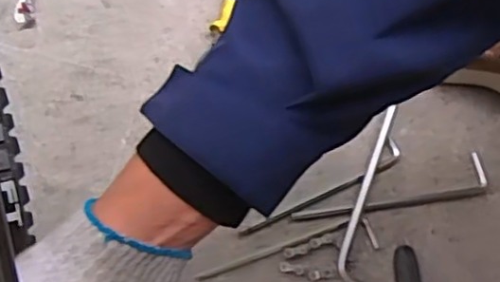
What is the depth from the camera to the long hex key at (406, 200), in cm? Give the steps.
Opposite edges: (292, 220), (480, 155)
True size across the view ≈ 18.3 cm
Size in the image = sqrt((480 - 292)^2 + (220 - 155)^2) = 199 px
Focal length ≈ 640 px
Depth = focal length * true size / size in the image = 640 * 18.3 / 199 = 58.9 cm
